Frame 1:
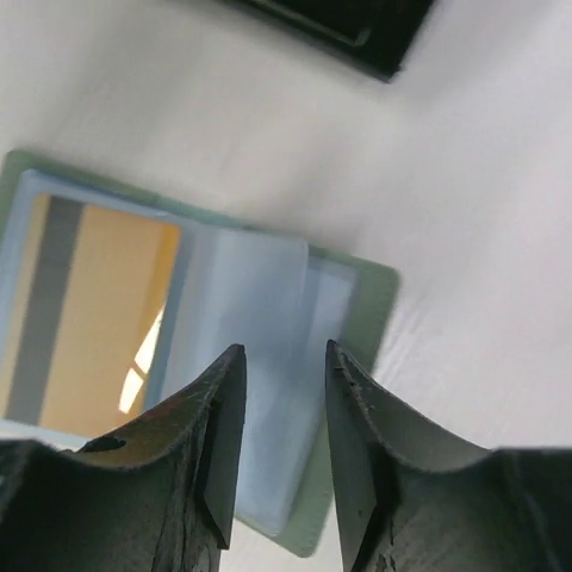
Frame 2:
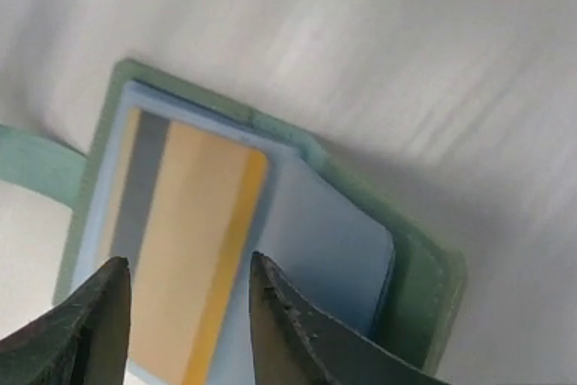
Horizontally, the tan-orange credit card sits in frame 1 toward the left.
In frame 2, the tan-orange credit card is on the left.
